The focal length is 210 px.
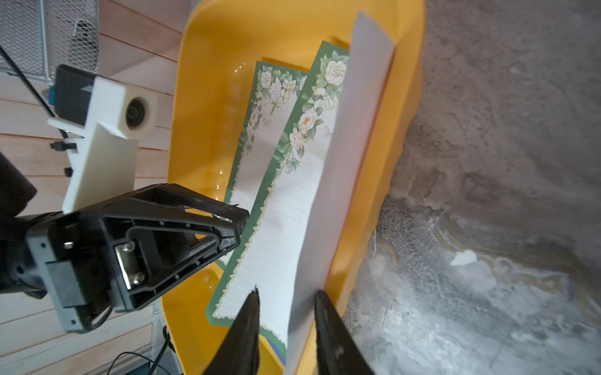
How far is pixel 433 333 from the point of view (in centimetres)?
12.8

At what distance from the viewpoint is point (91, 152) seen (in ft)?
0.417

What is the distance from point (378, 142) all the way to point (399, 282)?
105 mm

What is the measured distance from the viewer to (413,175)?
5.28 inches

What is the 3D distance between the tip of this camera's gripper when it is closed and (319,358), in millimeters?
22

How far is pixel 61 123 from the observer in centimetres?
12.7

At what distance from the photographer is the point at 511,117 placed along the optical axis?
0.104 m

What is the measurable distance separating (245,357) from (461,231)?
0.126m

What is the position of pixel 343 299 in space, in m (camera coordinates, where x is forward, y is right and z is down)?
(0.106, 0.028, 0.054)

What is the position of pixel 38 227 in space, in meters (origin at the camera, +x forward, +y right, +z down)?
(0.111, -0.132, 0.021)

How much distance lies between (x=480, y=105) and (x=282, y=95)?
153mm

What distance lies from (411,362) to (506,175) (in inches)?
4.72

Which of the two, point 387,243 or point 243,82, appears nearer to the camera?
point 387,243

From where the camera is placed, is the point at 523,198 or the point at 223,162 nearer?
the point at 523,198

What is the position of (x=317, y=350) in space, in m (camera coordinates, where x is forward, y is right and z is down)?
(0.082, 0.011, 0.061)

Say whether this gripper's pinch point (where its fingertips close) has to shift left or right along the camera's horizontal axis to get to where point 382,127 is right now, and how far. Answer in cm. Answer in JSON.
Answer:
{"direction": "right", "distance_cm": 3.5}

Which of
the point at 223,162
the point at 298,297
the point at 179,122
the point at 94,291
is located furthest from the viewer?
the point at 223,162

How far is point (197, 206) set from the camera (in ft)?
0.554

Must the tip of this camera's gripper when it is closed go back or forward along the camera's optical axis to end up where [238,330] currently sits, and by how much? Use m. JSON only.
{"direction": "back", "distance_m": 0.028}

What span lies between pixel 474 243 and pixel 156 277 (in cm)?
18.6

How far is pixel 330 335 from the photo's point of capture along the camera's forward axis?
0.075 m

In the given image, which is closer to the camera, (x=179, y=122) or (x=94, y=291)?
(x=94, y=291)

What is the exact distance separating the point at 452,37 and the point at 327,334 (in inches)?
6.23

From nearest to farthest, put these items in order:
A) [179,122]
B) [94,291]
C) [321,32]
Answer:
[94,291] → [321,32] → [179,122]

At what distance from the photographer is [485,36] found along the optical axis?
0.361 feet

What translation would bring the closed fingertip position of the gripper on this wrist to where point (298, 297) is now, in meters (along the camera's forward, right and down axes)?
(-0.005, 0.004, -0.006)

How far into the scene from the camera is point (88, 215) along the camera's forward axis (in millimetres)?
119
